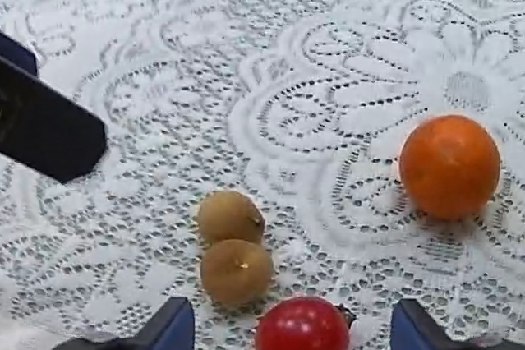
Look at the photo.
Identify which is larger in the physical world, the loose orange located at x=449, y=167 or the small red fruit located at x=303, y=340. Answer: the loose orange
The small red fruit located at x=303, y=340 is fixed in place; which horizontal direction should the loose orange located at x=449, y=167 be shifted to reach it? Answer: left
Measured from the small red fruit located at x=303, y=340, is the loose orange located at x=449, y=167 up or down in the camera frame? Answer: up
